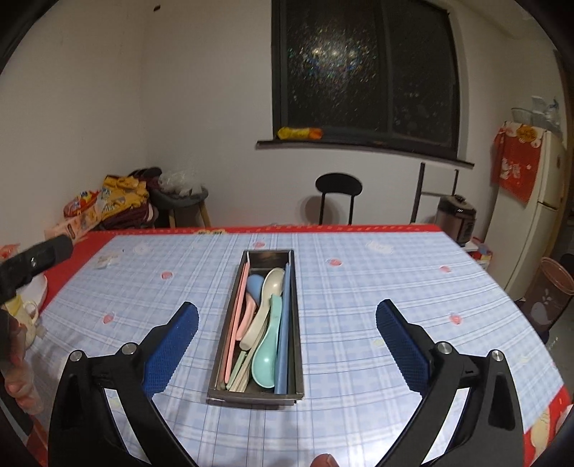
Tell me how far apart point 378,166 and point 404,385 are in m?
1.269

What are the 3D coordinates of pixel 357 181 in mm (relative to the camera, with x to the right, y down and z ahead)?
(362, -287, 1047)

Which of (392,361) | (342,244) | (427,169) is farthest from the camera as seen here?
(427,169)

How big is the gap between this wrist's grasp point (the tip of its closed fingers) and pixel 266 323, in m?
0.180

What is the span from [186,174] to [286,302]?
3.258 feet

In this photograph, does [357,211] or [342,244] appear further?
[357,211]

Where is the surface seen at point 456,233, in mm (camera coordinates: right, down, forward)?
(998, -31, 1010)

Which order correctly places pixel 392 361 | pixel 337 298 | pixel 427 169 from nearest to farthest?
pixel 392 361, pixel 337 298, pixel 427 169

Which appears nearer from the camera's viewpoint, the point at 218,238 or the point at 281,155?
the point at 218,238

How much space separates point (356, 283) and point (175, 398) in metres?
0.349

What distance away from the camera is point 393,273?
1.346 ft

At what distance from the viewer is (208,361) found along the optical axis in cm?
24.7

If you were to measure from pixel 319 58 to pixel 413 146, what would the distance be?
2.773 feet

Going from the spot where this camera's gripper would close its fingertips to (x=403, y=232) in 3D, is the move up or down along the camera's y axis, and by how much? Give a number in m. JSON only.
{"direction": "up", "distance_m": 0.054}

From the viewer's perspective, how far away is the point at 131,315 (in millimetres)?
302

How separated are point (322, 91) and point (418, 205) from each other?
38.94 inches

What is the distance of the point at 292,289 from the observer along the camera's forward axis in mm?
322

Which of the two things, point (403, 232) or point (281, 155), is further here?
point (281, 155)

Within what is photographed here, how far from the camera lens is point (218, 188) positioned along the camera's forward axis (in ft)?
4.172

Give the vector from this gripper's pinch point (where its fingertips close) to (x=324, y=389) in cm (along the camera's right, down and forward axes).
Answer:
(4.4, 14.1, 8.4)

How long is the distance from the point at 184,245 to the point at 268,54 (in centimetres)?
114.1

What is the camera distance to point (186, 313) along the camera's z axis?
0.310ft

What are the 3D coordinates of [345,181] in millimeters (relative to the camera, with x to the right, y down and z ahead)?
(303, -293, 1068)

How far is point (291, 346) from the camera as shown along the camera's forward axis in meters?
0.265

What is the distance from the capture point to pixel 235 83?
100.1 cm

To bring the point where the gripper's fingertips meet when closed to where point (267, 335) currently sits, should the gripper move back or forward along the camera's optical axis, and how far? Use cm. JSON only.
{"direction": "forward", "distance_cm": 13.5}

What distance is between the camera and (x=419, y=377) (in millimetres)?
57
